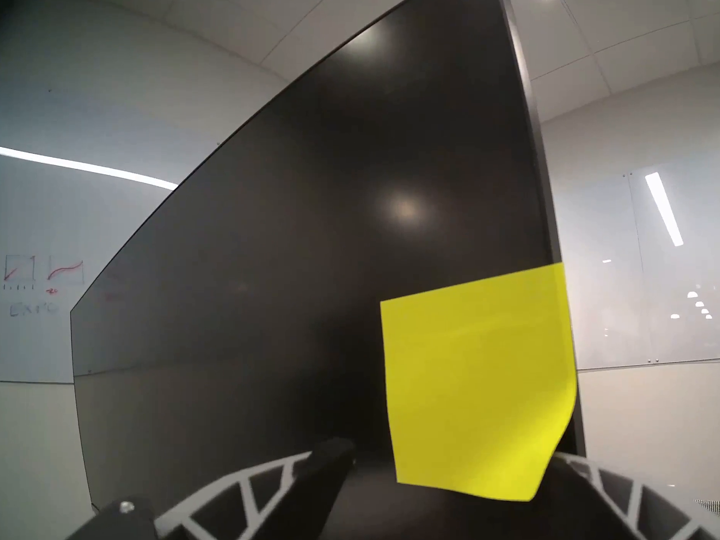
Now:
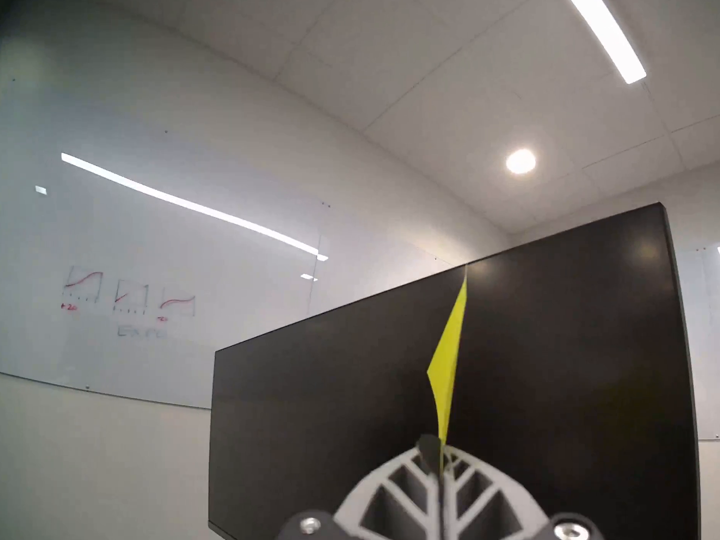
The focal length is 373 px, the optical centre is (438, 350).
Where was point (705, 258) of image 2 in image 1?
[631, 185]
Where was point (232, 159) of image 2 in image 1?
[115, 107]
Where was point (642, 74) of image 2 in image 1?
out of view
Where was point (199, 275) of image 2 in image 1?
[85, 238]
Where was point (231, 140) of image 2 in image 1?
[114, 88]
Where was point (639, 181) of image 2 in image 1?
[564, 107]
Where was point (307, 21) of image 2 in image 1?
out of view
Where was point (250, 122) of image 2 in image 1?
[135, 66]
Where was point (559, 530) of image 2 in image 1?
on the gripper
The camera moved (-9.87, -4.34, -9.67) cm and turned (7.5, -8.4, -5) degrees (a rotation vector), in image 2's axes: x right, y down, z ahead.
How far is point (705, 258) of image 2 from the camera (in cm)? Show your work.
Match in image 1: (631, 185)
Lens distortion: too large to triangulate
Estimated depth ≈ 224.3 cm
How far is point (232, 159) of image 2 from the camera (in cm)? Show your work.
Match in image 1: (115, 107)
Lens distortion: too large to triangulate
Estimated depth ≈ 173.5 cm
